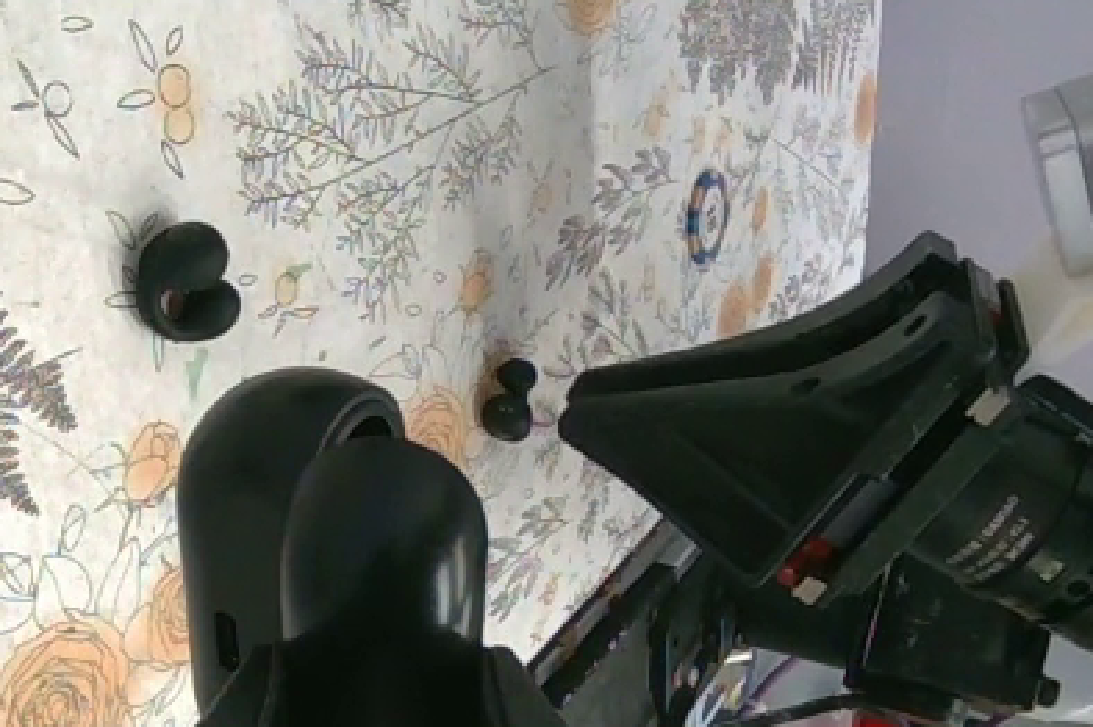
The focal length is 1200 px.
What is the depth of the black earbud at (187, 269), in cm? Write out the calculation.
True size ≈ 2.5 cm
Edge pixels: (187, 223), (187, 339)
Size in pixels = 339 - 223 = 116 px
Depth = focal length × true size / size in pixels = 1200 × 2.5 / 116 = 25.9 cm
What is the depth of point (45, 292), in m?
0.23
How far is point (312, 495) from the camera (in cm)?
13.1
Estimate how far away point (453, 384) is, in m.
0.37
